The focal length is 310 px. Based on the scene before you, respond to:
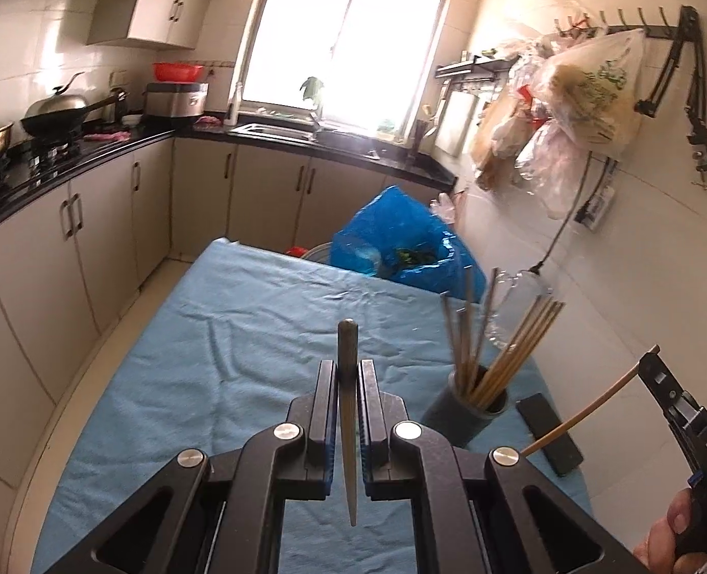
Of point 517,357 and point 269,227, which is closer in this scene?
point 517,357

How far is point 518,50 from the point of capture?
0.683 meters

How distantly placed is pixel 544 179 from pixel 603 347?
43.5 centimetres

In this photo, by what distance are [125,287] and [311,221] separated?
3.239 ft

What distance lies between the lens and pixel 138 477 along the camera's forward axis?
0.708 feet

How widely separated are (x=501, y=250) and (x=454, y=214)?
18.59 inches

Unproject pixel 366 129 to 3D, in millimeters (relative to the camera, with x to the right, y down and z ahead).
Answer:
(87, -1030, 1866)

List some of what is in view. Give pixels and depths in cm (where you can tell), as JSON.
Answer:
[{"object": "dark holder", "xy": [465, 414], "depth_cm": 31.3}, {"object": "chopstick", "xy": [348, 437]}, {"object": "blue tablecloth", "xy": [228, 355], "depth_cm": 39.1}, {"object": "blue bag", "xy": [401, 253], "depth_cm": 93.9}]

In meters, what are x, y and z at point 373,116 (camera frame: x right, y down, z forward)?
(0.134, -1.113, 1.832)

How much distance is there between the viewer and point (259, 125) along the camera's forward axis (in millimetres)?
1603

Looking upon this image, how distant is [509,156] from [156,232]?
1.648 m

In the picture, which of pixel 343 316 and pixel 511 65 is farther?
pixel 511 65

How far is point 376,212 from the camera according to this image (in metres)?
0.835

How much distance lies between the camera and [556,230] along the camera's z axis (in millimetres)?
712

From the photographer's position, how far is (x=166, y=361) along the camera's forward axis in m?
0.346

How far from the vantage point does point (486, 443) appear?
38.2 cm

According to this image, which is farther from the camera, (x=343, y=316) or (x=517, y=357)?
(x=343, y=316)

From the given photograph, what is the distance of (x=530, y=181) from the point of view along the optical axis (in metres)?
0.676
